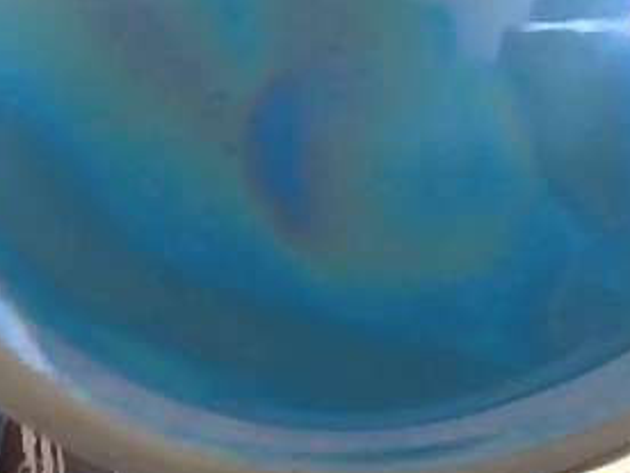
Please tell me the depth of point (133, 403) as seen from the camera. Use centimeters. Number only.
6.8
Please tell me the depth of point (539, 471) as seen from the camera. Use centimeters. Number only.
7.2
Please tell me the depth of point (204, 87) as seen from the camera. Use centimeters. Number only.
5.6
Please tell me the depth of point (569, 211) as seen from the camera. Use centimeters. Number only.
6.1
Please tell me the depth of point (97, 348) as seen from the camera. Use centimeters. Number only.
6.5
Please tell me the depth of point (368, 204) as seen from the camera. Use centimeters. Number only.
6.1
